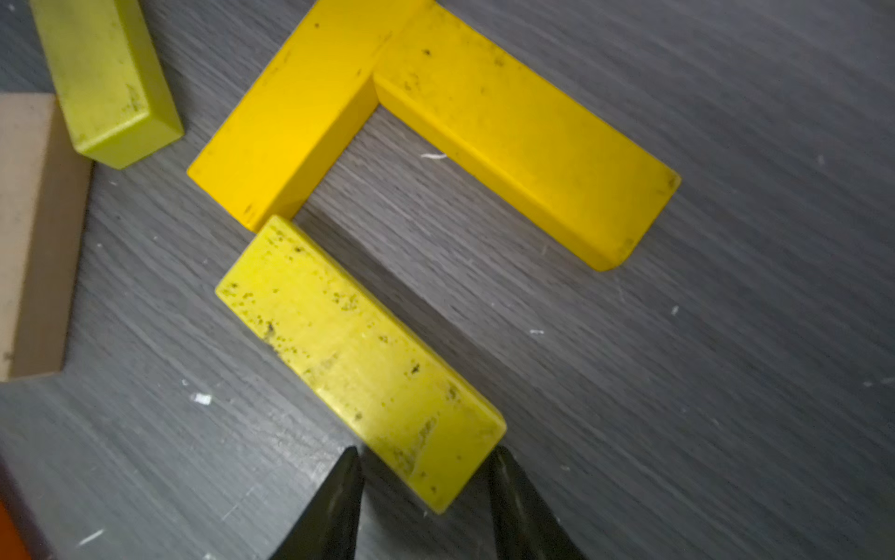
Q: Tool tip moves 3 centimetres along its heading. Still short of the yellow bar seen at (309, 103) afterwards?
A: Yep
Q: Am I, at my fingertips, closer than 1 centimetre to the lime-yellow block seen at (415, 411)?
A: Nope
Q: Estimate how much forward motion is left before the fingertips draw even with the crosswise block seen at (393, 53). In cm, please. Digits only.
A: 5.3
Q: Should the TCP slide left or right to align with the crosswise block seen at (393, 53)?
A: left
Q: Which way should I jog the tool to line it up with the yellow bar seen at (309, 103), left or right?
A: left
